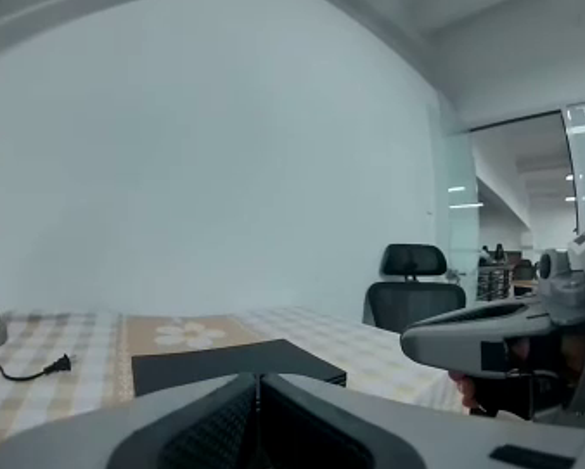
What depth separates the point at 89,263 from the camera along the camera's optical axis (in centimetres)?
58.1

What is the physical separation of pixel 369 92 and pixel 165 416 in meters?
1.657

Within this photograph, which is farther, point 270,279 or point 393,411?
point 270,279

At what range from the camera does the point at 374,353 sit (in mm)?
547

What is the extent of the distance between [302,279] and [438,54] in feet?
9.704

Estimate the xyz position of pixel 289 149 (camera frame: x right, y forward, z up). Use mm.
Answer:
(-6, 1016, 337)

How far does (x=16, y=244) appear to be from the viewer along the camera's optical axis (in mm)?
461

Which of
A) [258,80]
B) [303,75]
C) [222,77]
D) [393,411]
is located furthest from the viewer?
[303,75]

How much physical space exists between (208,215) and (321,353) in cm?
53.5

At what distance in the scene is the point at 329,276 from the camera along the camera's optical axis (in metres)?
1.122

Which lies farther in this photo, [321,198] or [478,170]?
[478,170]

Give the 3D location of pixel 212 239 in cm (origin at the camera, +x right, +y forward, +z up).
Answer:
(-25.7, 80.6, -1.6)

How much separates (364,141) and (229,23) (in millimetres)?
836

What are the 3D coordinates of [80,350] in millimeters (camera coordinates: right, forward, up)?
(-414, 385, -230)

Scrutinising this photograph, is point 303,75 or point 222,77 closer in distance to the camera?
point 222,77

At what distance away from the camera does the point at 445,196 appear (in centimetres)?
189.5

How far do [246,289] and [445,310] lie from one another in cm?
103.8

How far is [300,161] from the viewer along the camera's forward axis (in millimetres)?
1046

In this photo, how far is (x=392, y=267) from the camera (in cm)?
135.5

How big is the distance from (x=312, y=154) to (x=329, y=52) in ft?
2.064

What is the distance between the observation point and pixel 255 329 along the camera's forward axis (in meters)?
0.669

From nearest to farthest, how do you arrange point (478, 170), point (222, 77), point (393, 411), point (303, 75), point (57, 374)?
point (393, 411)
point (57, 374)
point (222, 77)
point (303, 75)
point (478, 170)

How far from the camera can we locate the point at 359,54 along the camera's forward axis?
137.3 centimetres
